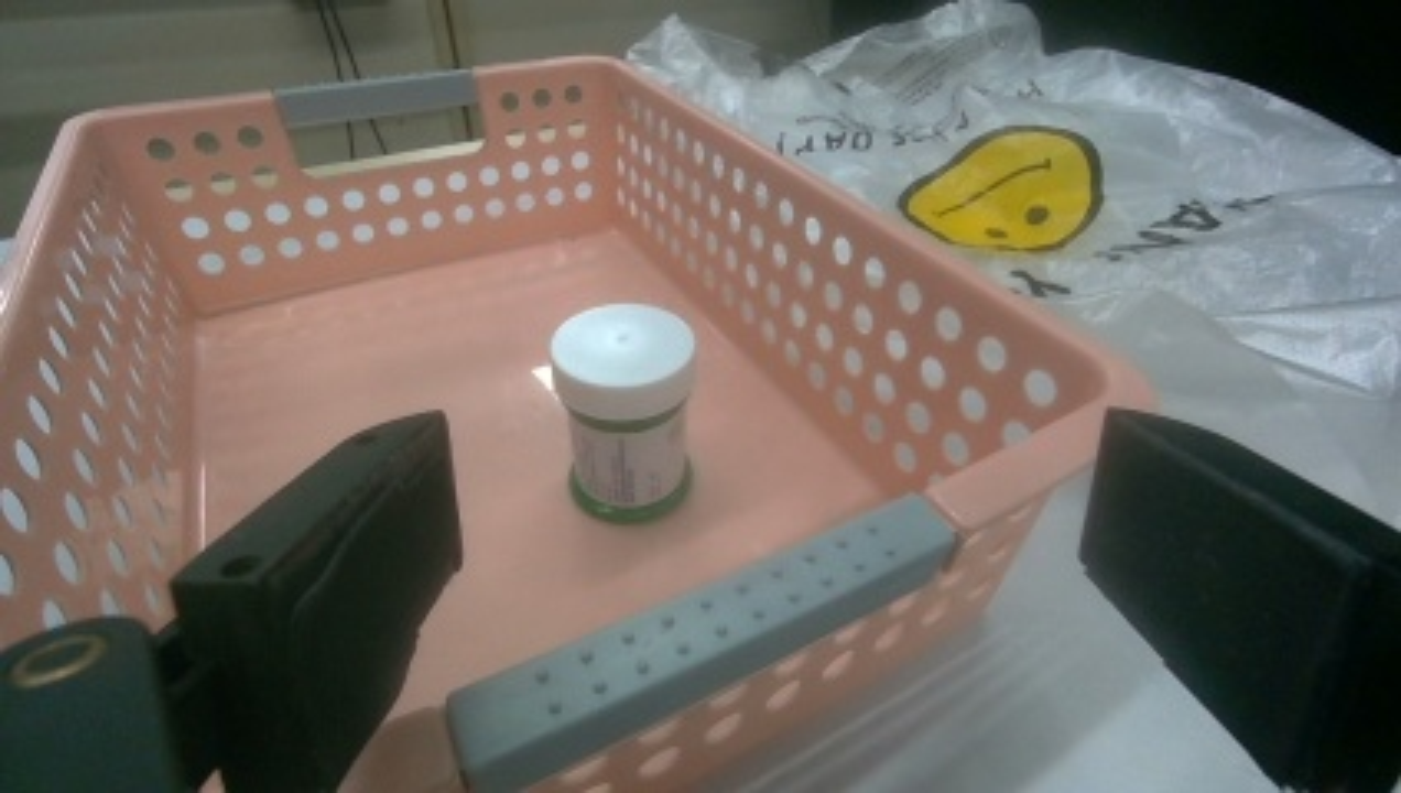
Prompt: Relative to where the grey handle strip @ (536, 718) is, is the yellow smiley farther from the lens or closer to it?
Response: farther

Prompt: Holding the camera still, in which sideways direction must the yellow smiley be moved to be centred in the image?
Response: left

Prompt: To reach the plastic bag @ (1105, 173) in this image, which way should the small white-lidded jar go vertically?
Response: up

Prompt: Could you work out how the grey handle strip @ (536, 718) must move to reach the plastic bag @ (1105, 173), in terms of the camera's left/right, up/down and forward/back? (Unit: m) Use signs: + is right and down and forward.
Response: 0.24, -0.16, 0.30

